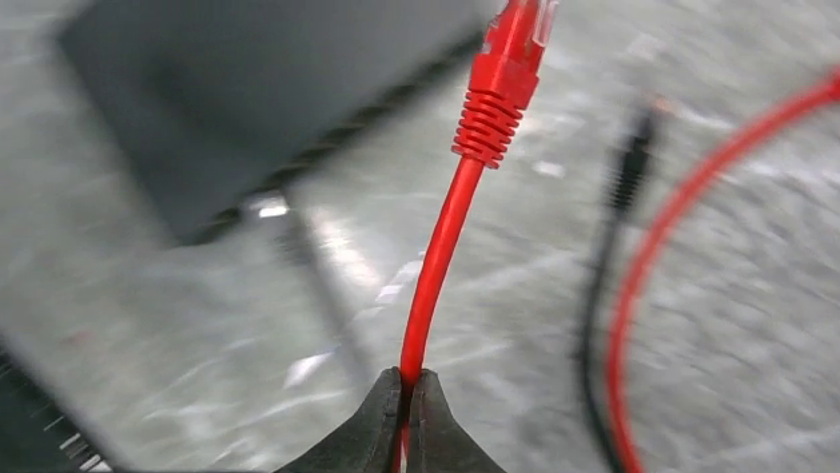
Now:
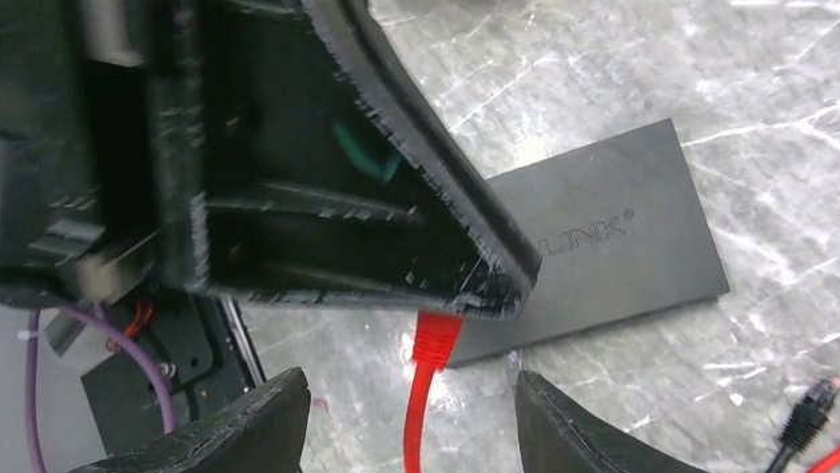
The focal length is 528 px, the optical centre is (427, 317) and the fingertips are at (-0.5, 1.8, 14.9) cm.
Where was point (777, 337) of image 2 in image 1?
[579, 67]
